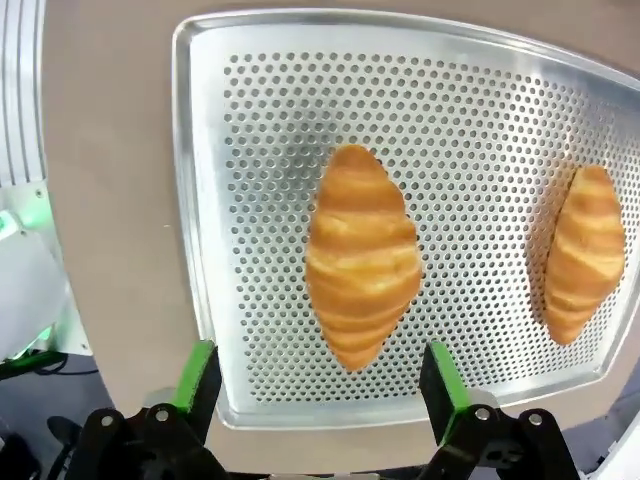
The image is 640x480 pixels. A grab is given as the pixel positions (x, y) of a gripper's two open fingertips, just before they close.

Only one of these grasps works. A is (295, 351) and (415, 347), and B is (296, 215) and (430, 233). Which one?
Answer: B

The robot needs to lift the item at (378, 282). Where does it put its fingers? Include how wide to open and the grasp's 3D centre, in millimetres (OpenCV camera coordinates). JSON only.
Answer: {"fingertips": [[289, 269], [432, 265]], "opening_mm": 89, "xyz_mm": [26, 12, 218]}

